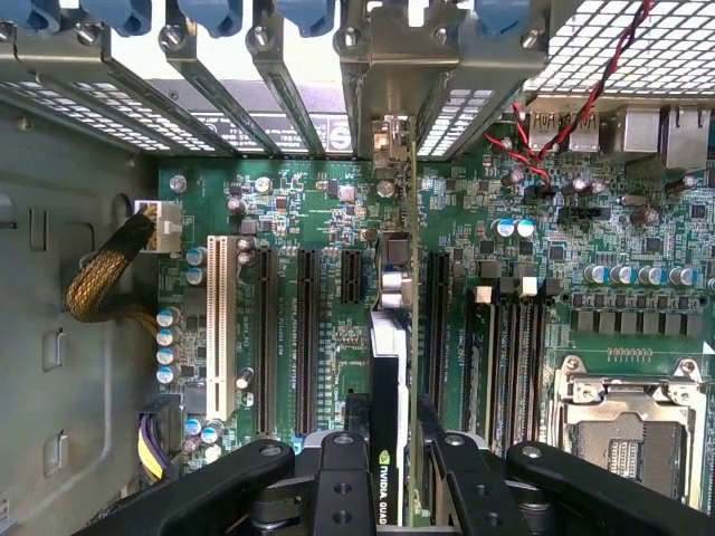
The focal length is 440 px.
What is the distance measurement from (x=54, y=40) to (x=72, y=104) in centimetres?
3.7

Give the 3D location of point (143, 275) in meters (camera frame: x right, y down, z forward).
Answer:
(-0.099, 0.001, 0.203)

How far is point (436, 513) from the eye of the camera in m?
0.10

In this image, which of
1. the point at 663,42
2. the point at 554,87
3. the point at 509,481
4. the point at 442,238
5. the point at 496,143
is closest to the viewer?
the point at 509,481

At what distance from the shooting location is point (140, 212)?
7.18 inches

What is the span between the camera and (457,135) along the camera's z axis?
160 mm

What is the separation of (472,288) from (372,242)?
52 mm

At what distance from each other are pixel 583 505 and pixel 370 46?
0.355ft

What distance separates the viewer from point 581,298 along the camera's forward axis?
209mm

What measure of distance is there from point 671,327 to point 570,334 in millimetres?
46

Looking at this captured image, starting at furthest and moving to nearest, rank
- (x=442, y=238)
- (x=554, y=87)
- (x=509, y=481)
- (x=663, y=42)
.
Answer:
1. (x=442, y=238)
2. (x=554, y=87)
3. (x=663, y=42)
4. (x=509, y=481)

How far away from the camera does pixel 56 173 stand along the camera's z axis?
0.503ft

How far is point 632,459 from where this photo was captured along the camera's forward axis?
21.3 centimetres

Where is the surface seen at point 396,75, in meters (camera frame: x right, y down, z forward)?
(0.009, -0.048, 0.108)

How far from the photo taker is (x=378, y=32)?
0.10 meters

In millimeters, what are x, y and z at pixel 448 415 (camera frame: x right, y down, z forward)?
(44, 70, 214)

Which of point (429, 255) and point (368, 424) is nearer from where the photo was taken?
point (368, 424)

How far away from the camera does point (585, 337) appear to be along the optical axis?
21.2 centimetres

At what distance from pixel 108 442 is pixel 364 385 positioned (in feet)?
0.38

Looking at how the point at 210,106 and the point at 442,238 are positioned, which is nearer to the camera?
the point at 210,106

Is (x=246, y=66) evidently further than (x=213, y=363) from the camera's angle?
No

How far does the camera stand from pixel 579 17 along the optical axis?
4.50 inches

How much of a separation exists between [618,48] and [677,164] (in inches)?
4.11
